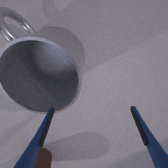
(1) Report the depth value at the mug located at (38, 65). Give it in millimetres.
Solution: Around 231 mm
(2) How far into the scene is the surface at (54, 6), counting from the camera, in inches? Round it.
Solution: Around 8 in
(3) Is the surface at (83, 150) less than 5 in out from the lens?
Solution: No
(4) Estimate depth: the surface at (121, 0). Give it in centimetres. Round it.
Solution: Around 18 cm
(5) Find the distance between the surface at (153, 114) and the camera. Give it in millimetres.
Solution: Around 272 mm
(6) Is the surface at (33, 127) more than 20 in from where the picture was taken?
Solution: No
